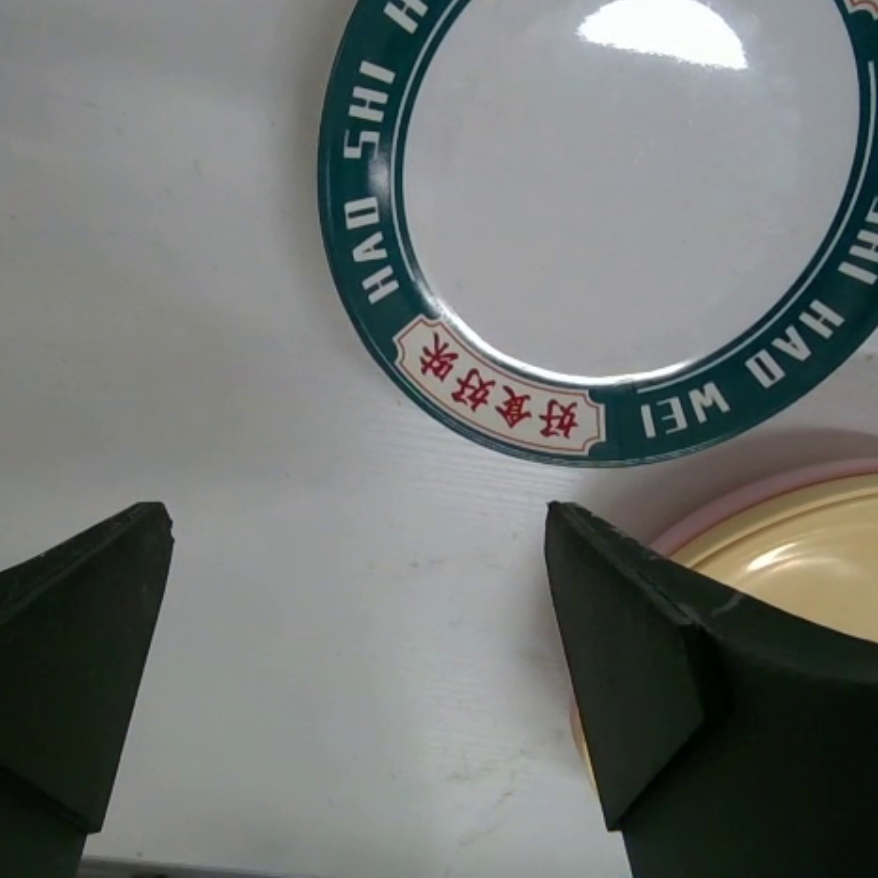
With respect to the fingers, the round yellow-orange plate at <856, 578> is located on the right.
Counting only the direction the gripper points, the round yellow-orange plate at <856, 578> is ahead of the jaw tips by 48 mm.
